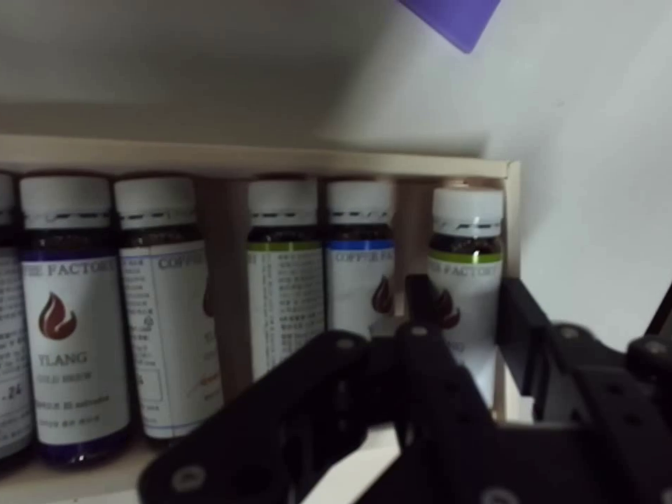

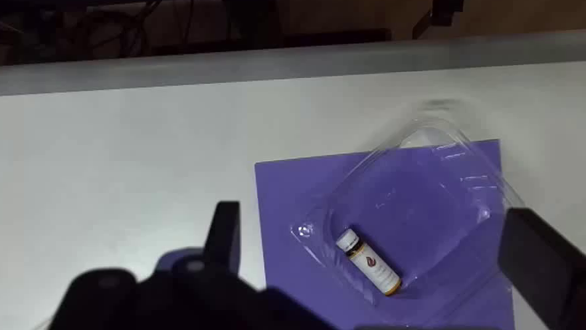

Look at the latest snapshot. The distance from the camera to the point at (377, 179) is 524 mm.
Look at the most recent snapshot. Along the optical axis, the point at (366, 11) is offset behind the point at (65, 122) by 762 mm.
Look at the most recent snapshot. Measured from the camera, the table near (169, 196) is 531 mm away.
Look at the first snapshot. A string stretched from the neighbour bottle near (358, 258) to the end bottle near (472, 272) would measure 37 mm.
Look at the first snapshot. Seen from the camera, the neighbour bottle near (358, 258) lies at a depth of 164 mm.
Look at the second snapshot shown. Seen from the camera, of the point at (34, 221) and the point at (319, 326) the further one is the point at (34, 221).
